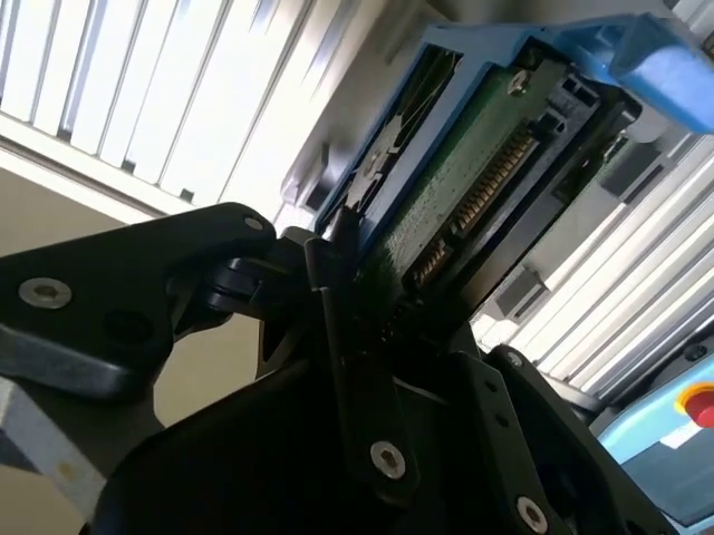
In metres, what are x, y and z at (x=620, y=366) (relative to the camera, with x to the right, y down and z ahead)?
(0.238, 0.091, 0.392)

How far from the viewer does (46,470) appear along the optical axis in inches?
2.44

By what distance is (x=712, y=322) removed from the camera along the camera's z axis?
14.55 inches

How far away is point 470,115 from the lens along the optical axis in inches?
4.48

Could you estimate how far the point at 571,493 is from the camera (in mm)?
90

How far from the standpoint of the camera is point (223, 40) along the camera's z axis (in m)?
0.25

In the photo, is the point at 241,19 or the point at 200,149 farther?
the point at 200,149

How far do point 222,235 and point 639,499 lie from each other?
10.3cm

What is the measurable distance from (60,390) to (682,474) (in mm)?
533

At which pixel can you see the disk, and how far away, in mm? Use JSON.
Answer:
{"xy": [468, 180], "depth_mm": 103}

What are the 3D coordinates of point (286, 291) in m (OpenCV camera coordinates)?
(-0.017, 0.007, 0.110)

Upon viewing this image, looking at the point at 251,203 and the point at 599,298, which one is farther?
the point at 599,298

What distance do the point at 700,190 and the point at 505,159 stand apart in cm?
29.8

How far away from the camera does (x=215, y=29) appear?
9.88 inches

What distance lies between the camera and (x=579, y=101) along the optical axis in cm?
8.9

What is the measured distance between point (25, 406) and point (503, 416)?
82mm

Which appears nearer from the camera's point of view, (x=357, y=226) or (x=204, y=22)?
(x=357, y=226)

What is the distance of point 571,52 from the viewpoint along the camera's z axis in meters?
0.09
